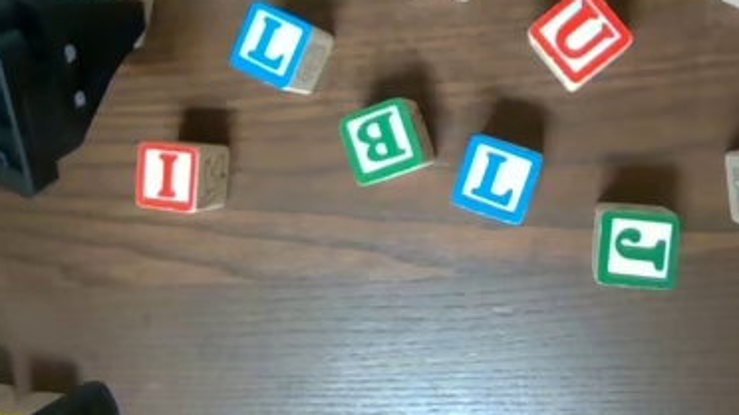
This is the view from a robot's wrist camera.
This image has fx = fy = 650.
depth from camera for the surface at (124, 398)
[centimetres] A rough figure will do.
35 centimetres

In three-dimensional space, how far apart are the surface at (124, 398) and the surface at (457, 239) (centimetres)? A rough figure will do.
20 centimetres

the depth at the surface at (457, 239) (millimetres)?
298 millimetres

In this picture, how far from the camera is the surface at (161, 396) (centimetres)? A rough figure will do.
35 centimetres

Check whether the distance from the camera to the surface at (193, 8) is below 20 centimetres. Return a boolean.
False

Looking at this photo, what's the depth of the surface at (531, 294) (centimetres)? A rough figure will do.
29 centimetres

